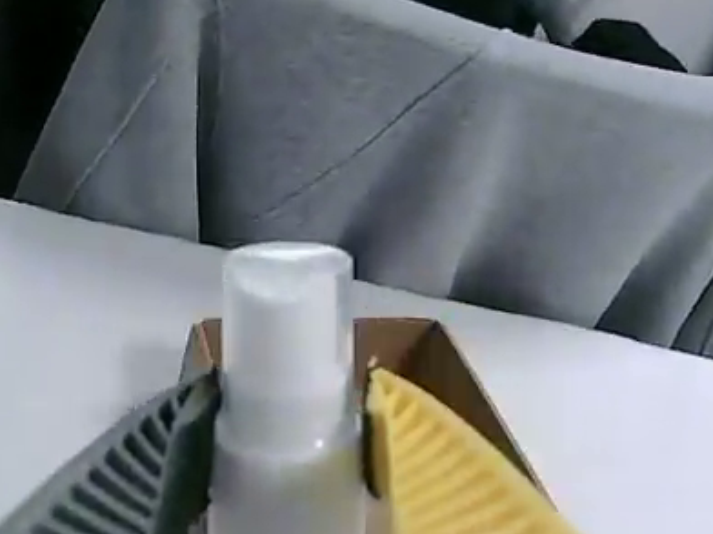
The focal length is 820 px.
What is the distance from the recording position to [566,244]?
1.841 ft

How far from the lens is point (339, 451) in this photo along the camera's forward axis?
12.0 centimetres

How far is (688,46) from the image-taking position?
2116mm

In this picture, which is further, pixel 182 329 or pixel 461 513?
pixel 182 329

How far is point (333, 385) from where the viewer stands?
0.12m

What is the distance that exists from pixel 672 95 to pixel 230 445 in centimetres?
45.6

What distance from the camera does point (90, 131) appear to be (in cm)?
49.0

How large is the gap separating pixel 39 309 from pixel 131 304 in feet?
0.17

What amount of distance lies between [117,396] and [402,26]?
0.25 metres

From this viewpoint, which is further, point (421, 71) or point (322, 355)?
point (421, 71)

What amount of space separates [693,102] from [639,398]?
189 mm

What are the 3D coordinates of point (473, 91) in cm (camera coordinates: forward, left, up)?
(47.5, -6.8, 10.2)

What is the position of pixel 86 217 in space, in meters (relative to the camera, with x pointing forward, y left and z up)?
(0.519, 0.174, 0.032)

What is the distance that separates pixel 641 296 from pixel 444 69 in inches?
9.83

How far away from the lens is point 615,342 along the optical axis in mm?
584

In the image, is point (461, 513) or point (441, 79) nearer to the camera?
point (461, 513)

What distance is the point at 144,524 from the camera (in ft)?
0.30

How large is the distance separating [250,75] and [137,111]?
0.234 ft

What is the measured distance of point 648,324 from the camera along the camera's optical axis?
2.029 feet

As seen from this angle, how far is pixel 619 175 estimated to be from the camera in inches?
20.81

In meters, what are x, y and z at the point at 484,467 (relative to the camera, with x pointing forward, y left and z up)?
(0.107, -0.016, -0.025)
